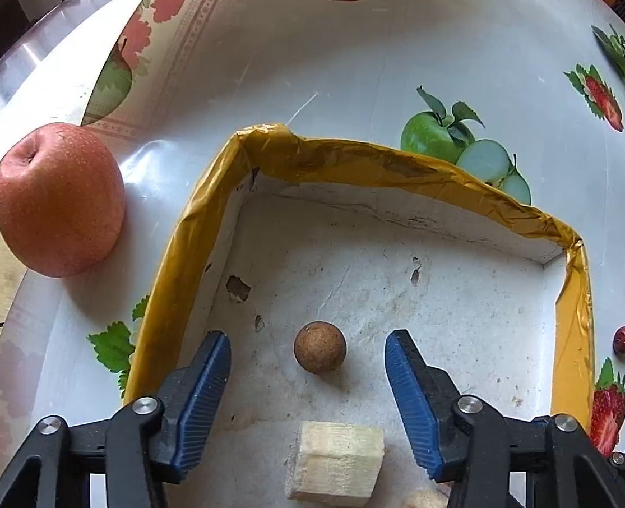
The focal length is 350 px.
Tell me the distance from the camera to the spot at [494, 264]. (in m) Leave out the unit.
Answer:
0.169
distance from camera to the small round brown fruit? (in m) Leave out the unit.
Answer:
0.130
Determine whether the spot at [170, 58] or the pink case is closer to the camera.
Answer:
Pink case not visible
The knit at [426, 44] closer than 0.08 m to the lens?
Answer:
Not in the image
